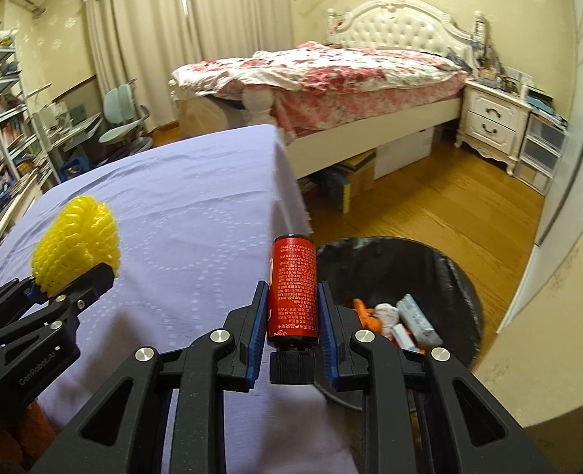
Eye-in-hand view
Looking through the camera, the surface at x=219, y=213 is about 10in away.
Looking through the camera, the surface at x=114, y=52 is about 61in away.
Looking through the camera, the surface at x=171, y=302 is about 7in away.
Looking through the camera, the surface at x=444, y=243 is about 37in away.
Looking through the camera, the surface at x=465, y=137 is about 56in away.
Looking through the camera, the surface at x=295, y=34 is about 99in away.
